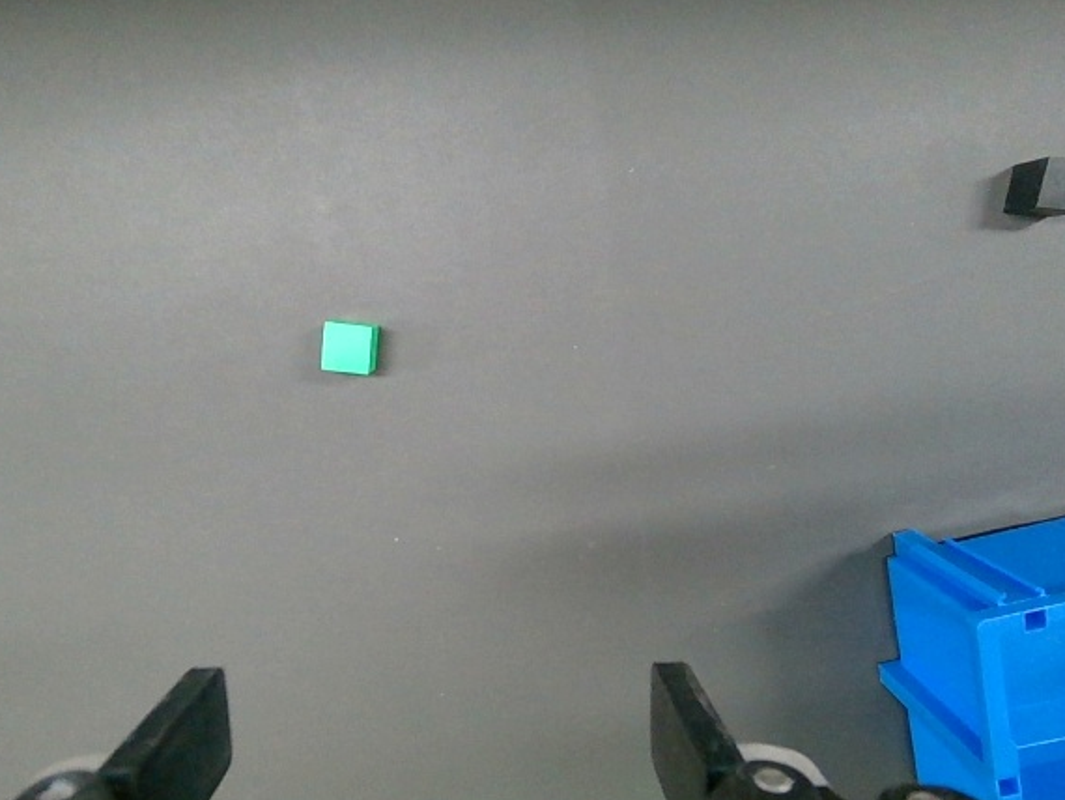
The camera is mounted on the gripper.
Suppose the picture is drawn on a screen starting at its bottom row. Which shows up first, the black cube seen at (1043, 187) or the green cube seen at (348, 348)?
The green cube.
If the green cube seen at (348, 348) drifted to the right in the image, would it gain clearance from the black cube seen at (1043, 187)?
No.
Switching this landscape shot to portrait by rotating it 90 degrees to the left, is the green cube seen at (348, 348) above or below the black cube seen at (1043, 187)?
Below.
